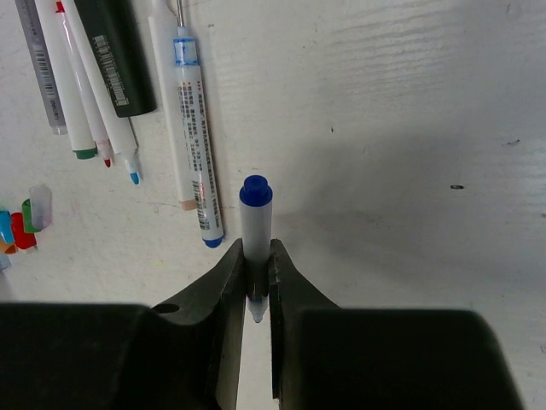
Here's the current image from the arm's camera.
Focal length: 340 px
Comparing the blue cap near (254, 194) and the pen near (190, 83), the smaller distance from the camera belongs to the blue cap.
The real-world distance between the pen near (190, 83) and the blue cap near (254, 194) is approximately 7.4 cm.
A gripper closing on the blue cap near (254, 194) needs an opening of about 1.0 cm.
